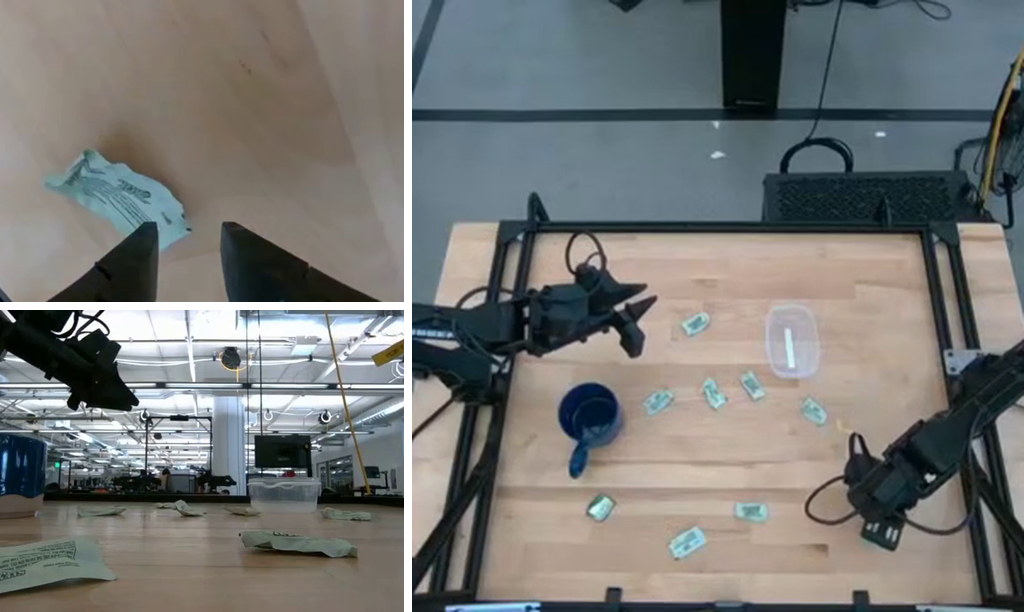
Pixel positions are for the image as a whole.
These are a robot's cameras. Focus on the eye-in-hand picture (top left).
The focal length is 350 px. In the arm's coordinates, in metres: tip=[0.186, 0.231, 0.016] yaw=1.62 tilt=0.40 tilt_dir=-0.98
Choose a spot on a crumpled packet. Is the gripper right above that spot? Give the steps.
Crumpled packet: at (117, 196)
Going straight down, the gripper lands at: (202, 203)
Offset right in the picture ≈ -0.032 m
Offset up in the picture ≈ -0.004 m
Picture right, in the arm's axes = (cos(yaw), sin(yaw)) = (cos(1.62), sin(1.62)) = (-0.049, 0.999)
Picture up, in the arm's axes = (-sin(yaw), cos(yaw)) = (-0.999, -0.049)
Move = offset right × picture right + offset up × picture up = -0.032 × (-0.049, 0.999) + (-0.004) × (-0.999, -0.049) = (0.006, -0.032) m
Goal = tip + move = (0.186, 0.231) + (0.006, -0.032) = (0.192, 0.199) m
Distance to move = √(0.006² + (-0.032)²) = 0.033 m
Lined up (within 0.02 m)? 0.033 ≥ 0.02, so no
